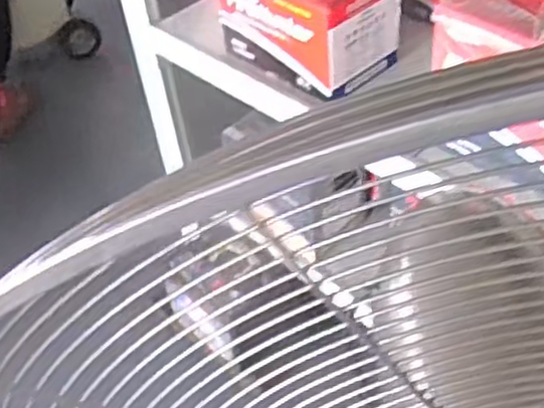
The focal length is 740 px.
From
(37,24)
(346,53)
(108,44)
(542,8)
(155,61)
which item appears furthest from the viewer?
(108,44)

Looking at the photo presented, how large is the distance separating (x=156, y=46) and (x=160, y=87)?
10.1 cm

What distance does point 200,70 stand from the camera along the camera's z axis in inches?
61.21

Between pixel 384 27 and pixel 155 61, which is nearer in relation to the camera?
pixel 384 27

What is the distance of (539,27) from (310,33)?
0.393m

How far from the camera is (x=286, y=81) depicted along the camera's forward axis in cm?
134.2

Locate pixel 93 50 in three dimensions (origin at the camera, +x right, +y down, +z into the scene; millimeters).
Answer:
(-642, -550, 2736)

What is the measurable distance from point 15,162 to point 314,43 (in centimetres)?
164.3

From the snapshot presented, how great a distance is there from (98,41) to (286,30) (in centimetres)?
165.9

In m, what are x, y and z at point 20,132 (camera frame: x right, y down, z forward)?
(-0.846, -0.241, 2.566)

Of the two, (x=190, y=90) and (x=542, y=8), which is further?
(x=190, y=90)

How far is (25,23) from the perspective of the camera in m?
2.487

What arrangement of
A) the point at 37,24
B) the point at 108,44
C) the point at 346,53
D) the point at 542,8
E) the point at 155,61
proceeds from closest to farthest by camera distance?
the point at 542,8 < the point at 346,53 < the point at 155,61 < the point at 37,24 < the point at 108,44

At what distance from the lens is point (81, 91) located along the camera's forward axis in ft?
9.168

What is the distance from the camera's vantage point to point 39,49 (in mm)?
2537

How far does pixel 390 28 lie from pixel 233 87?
37.6cm

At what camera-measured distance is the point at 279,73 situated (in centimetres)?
134.4

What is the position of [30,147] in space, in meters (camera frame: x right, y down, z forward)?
(-0.832, -0.195, 2.625)

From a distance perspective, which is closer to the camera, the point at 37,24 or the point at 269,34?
the point at 269,34

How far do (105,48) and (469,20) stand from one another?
2044 millimetres

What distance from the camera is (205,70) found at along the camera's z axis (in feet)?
5.083

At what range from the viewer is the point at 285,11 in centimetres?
122.7

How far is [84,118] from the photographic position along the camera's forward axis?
283.0 centimetres
